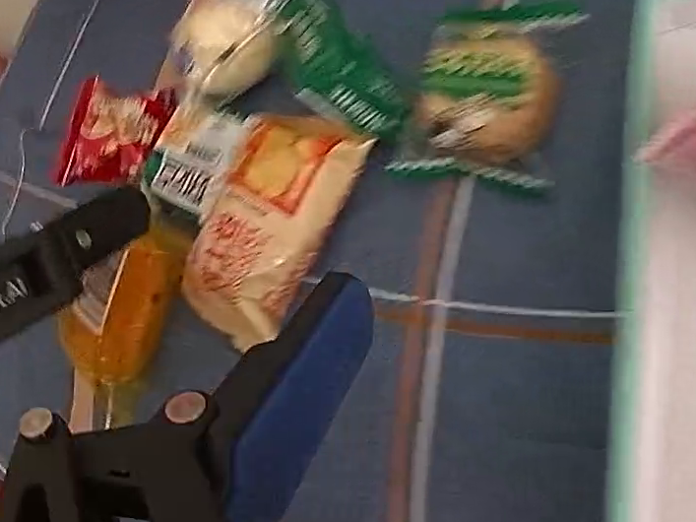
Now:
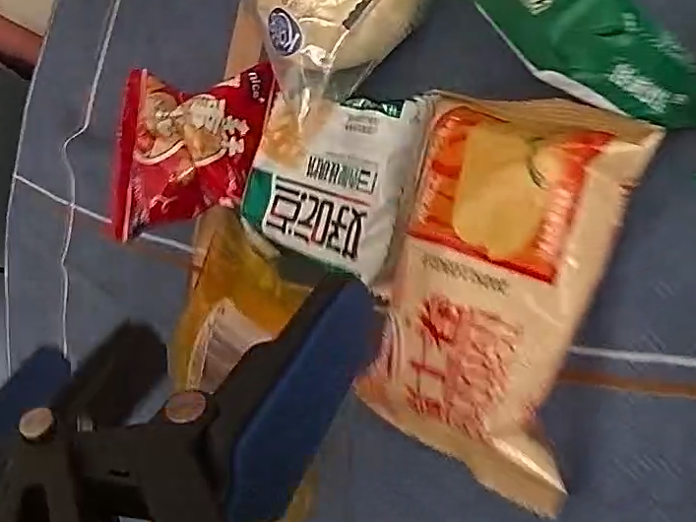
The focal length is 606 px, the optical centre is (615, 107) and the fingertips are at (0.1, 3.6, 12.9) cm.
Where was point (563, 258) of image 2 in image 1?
[301, 202]
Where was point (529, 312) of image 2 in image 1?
[276, 229]
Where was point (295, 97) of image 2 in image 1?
[185, 105]
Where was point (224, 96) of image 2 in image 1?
[146, 101]
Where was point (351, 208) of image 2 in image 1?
[204, 174]
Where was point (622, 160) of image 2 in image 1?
[345, 154]
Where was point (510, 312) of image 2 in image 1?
[265, 227]
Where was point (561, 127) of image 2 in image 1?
[315, 132]
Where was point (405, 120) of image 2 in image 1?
[245, 125]
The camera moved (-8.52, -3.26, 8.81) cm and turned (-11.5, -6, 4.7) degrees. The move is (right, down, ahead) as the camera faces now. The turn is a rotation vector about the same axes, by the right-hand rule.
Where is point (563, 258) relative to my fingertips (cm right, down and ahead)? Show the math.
Same point in image 1: (301, 202)
Lens distortion: too large to triangulate
Depth by eye ≈ 13.6 cm
Right of the camera = (x - centre x) · depth / focal length = (563 - 615) · 13.6 / 606 = -1.2 cm
Down from the camera = (y - centre y) · depth / focal length = (258 - 107) · 13.6 / 606 = 3.4 cm
Offset = (right, down, depth) - fingertips = (-1.2, 3.4, 13.6) - (0.1, 3.6, 12.9) = (-1.3, -0.2, 0.7) cm
Between the fingers? maybe
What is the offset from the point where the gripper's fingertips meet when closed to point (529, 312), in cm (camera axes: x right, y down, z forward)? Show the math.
Same point in image 1: (276, 229)
Lens distortion: too large to triangulate
Depth by eye ≈ 13.1 cm
Right of the camera ≈ -2.0 cm
Down from the camera ≈ 4.7 cm
Offset = (right, down, depth) - fingertips = (-2.0, 4.7, 13.1) - (0.1, 3.6, 12.9) = (-2.1, 1.1, 0.2) cm
Between the fingers? maybe
